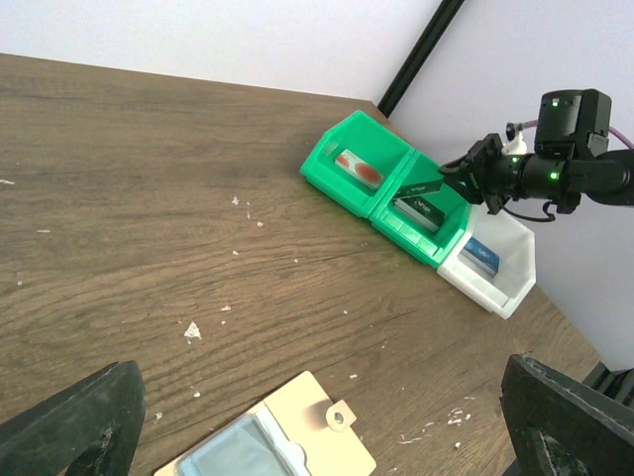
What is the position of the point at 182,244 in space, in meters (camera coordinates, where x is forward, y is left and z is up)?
(0.416, 0.149, -0.003)

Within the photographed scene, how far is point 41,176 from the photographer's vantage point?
395mm

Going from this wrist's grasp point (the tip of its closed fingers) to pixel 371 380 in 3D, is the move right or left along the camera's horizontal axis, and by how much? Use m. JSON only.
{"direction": "right", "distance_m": 0.053}

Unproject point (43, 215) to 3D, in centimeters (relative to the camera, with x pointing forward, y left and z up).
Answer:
(36.7, 26.6, 2.5)

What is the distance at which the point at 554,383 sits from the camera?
2.97 inches

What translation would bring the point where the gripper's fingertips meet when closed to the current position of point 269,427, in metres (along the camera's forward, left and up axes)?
(0.230, 0.044, -0.122)

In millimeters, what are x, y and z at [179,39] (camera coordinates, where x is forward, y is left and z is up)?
(590, 217, 310)

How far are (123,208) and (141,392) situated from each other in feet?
1.201

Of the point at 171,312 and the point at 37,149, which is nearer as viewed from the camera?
the point at 171,312

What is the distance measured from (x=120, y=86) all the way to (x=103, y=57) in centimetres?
5.4

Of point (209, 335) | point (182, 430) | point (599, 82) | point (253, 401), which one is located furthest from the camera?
point (599, 82)

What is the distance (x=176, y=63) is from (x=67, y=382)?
20.19 inches

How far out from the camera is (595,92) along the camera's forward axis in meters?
0.425

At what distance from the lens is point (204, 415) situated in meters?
0.314

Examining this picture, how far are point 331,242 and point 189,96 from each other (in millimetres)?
329

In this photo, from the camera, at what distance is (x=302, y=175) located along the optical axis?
22.21 inches

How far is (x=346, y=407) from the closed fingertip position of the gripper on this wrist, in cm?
28.3

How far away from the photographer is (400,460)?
1.191ft

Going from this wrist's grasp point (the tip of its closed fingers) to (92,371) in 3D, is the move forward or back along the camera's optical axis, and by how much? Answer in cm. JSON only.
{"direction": "forward", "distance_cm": 20.4}

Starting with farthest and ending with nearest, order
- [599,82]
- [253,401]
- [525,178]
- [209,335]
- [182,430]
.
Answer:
1. [599,82]
2. [525,178]
3. [209,335]
4. [253,401]
5. [182,430]

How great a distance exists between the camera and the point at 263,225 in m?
0.490

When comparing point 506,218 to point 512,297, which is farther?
point 506,218

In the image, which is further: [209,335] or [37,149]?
[37,149]

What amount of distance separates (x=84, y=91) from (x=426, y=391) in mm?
569

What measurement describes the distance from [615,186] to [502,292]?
0.233 metres

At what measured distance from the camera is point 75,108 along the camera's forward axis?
47.9 centimetres

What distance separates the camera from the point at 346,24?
2.380 feet
